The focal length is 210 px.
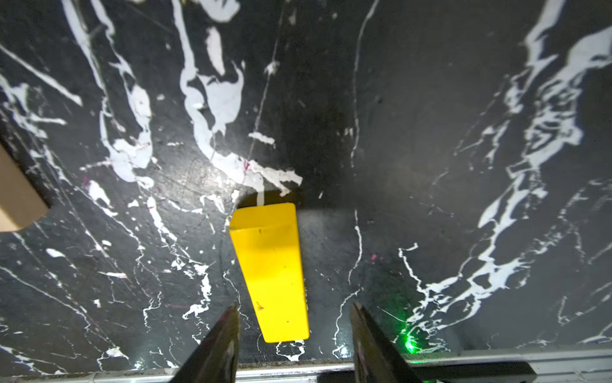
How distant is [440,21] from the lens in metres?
0.071

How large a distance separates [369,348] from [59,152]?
142mm

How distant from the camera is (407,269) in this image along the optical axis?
0.430ft

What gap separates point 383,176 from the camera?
0.325ft

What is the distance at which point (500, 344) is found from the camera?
0.181m

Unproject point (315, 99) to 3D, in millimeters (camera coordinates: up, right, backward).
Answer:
(34, 7, -82)

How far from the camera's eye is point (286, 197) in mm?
103

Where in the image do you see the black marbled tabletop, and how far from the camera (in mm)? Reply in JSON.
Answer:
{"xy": [430, 132], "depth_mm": 90}

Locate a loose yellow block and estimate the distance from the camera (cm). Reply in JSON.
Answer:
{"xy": [270, 265], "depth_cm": 10.3}

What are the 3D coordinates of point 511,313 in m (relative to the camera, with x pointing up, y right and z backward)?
(-0.083, 0.159, -0.158)

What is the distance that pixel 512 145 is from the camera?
0.093m

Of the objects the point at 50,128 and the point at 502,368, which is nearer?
the point at 50,128

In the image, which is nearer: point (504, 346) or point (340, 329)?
point (340, 329)

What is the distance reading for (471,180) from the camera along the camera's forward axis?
0.101 m

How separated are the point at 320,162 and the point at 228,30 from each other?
5.5 cm

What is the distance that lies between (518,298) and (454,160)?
12.8 centimetres

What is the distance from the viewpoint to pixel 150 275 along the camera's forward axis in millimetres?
128

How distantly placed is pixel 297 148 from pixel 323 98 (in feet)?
0.069

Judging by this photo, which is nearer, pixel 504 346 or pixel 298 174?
pixel 298 174
